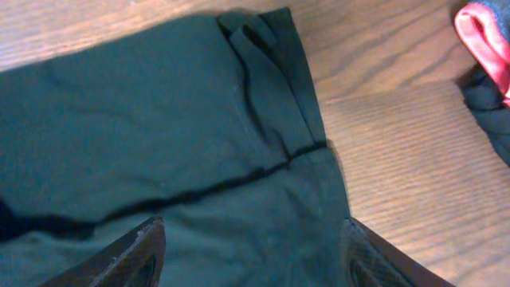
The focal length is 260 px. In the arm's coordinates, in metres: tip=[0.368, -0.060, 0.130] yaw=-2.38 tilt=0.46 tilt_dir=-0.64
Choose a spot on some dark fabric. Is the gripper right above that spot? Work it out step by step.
Dark fabric: pixel (482, 95)
Where the gripper would land: (265, 185)
Gap right in the picture ~ 0.169 m
Gap up in the picture ~ 0.075 m
Picture right, in the arm's axes = (cos(yaw), sin(yaw)) = (cos(-2.38), sin(-2.38)) = (-0.724, -0.690)
Picture up, in the arm's axes = (-sin(yaw), cos(yaw)) = (0.690, -0.724)
Move = gap right * picture right + gap up * picture up = 0.169 * (-0.724, -0.690) + 0.075 * (0.690, -0.724) = (-0.071, -0.171) m
New position = tip + move = (0.368, -0.060) + (-0.071, -0.171) = (0.297, -0.231) m
Distance to move = sqrt((-0.071)**2 + (-0.171)**2) = 0.185 m
Lined up (within 0.02 m)? 0.185 >= 0.02, so no
